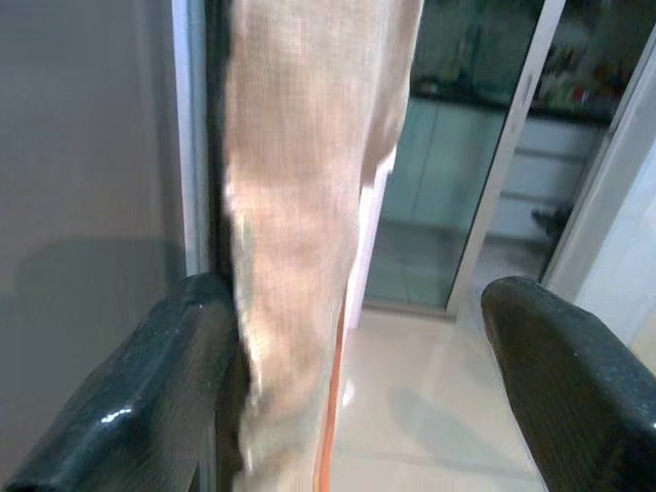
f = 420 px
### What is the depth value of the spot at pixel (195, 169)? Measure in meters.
0.082 meters

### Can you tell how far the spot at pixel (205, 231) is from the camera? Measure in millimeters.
92 millimeters

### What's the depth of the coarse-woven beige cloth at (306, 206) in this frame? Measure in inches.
3.4 inches

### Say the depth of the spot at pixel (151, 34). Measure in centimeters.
7.6 centimeters

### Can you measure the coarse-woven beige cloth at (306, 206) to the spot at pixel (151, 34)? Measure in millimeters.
43 millimeters

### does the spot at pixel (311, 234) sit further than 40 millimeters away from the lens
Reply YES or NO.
YES

